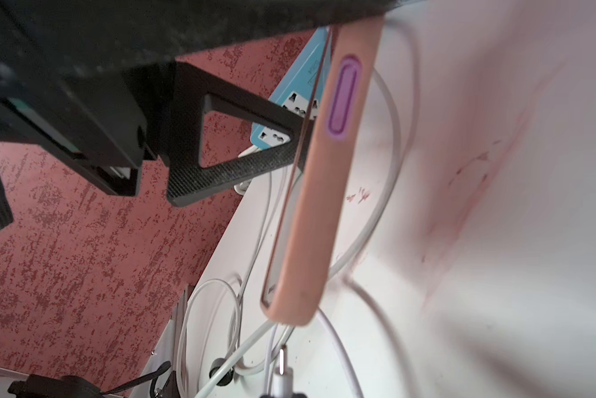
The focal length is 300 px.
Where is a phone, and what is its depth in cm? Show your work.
Position in the image: (345, 82)
Edges: (285, 323), (359, 20)
Apparent size = sqrt((359 - 285)^2 + (323 - 20)^2) = 312 px
Real size ≈ 7.2 cm
Depth = focal length * real size / apparent size = 300 * 7.2 / 312 = 6.9 cm
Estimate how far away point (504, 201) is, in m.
0.117
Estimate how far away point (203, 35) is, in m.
0.066
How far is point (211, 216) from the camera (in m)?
0.578
